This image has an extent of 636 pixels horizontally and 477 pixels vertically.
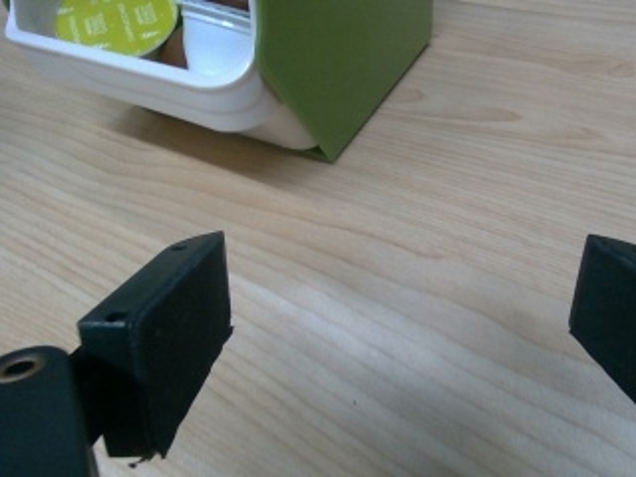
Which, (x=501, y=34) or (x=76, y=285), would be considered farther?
(x=501, y=34)

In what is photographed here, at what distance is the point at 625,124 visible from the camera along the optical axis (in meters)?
0.185

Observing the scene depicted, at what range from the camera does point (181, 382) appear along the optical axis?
7.5 centimetres

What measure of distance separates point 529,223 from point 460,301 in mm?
45

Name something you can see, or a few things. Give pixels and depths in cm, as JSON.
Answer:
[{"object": "yellow-green foil lid", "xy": [116, 22], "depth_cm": 19.7}]

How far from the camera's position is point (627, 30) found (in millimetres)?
232

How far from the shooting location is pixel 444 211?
0.562 feet

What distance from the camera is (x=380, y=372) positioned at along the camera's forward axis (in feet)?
0.444

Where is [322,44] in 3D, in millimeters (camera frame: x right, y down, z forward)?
(2, -72, 160)

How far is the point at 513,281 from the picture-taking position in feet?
0.481

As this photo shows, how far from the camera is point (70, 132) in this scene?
0.823 feet

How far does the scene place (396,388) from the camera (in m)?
0.131

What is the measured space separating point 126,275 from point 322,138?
0.318 feet

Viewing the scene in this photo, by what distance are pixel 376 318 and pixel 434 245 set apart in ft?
0.125

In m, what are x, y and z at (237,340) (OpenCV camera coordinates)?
(-0.027, 0.035, 0.151)

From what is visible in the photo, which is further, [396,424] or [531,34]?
[531,34]

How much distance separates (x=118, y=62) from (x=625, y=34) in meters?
0.261

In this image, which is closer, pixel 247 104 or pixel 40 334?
pixel 247 104
